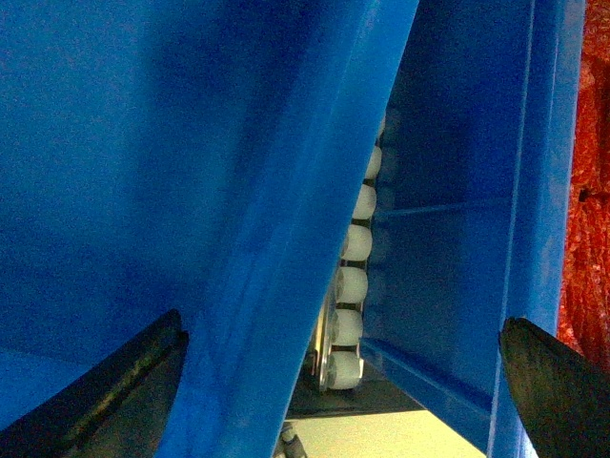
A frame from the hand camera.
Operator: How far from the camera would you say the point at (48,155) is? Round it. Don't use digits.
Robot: twenty-two centimetres
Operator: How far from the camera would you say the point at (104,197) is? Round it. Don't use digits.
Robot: twenty-two centimetres
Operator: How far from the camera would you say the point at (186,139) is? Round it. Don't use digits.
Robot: twenty-four centimetres
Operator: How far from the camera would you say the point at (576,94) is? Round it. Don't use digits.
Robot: sixteen centimetres
